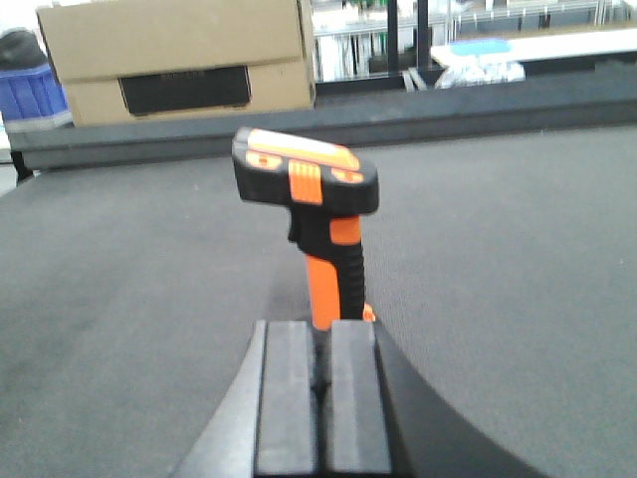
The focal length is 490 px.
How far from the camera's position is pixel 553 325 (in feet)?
1.348

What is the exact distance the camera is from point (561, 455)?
0.302 m

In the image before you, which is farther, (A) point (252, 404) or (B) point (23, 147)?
(B) point (23, 147)

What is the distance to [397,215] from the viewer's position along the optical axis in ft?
2.107

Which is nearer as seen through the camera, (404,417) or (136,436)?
(404,417)

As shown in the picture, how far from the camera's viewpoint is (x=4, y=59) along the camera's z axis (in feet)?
5.331

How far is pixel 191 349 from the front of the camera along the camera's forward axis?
1.420 feet

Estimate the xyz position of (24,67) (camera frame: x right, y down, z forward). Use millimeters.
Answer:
(-998, -527, 1675)

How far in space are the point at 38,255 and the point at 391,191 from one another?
483 millimetres

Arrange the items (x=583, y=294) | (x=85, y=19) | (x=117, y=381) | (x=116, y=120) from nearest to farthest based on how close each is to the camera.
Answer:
(x=117, y=381) < (x=583, y=294) < (x=85, y=19) < (x=116, y=120)

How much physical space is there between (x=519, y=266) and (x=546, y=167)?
0.297m

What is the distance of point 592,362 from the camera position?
36.7 cm

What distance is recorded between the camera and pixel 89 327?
1.579 ft

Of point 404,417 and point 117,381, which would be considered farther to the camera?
point 117,381

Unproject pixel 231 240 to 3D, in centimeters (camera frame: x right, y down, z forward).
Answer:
(-11.4, 2.1, 62.6)

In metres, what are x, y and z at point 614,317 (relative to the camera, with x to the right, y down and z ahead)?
(0.240, 0.076, 0.411)

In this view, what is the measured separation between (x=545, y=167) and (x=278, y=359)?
0.727 m

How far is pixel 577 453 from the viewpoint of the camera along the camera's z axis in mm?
301

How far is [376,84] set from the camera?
5.045ft

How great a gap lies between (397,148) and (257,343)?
2.708 ft

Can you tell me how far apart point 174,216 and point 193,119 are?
298 millimetres

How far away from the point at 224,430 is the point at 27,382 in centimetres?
41.5

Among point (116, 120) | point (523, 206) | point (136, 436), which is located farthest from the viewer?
point (116, 120)
